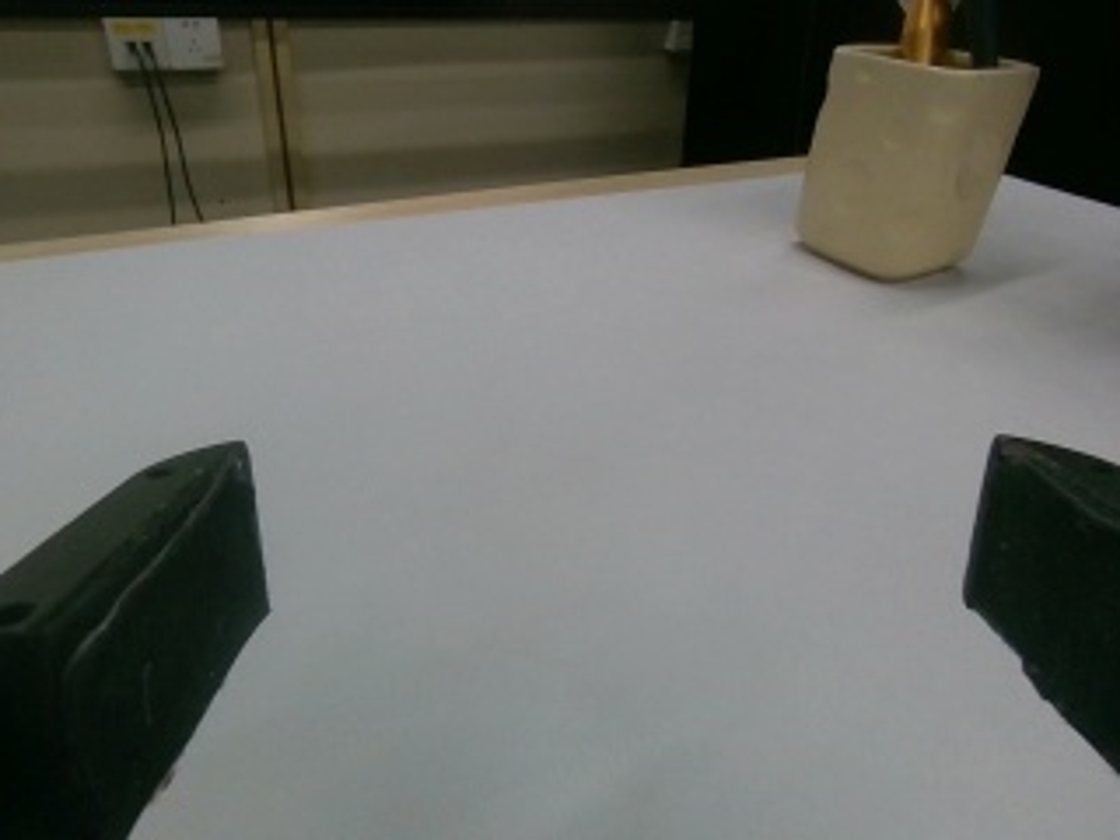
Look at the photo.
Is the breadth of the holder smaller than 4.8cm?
No.
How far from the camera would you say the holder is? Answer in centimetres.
Roughly 37.2cm.
